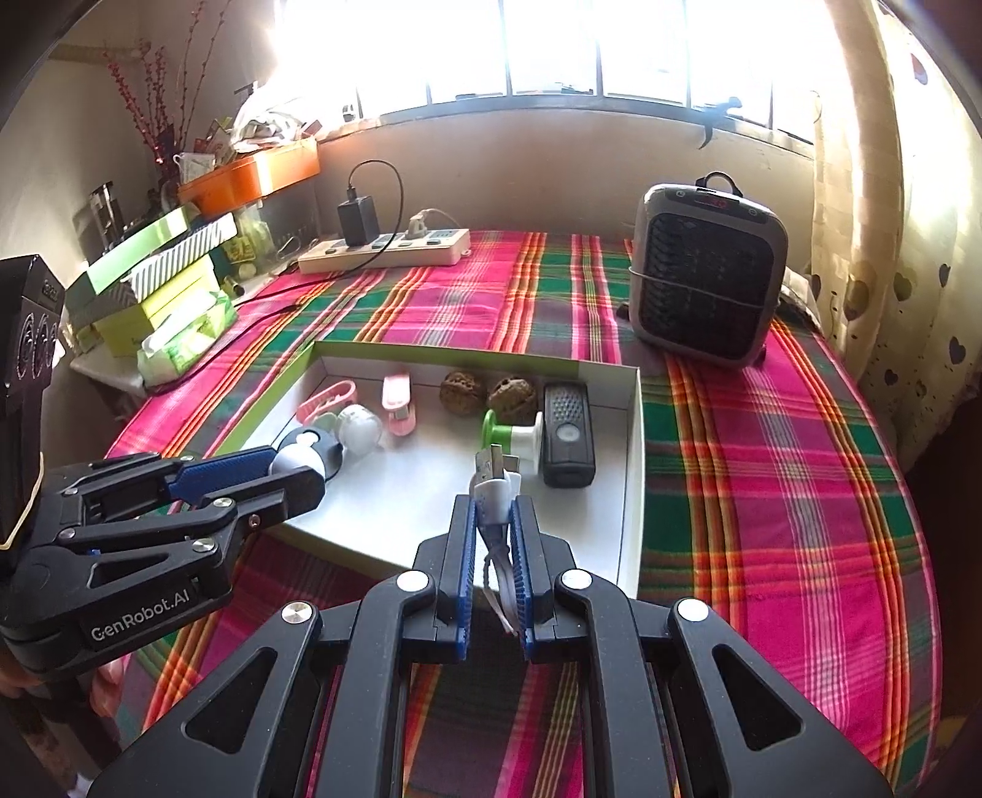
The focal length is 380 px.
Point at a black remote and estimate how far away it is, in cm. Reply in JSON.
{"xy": [568, 464], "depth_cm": 18.3}
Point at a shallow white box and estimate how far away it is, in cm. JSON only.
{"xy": [390, 499], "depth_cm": 20.1}
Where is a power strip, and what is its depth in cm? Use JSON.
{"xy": [441, 247], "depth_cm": 42.3}
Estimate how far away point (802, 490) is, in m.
0.173
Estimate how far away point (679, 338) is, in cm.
25.6
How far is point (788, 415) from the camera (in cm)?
21.8
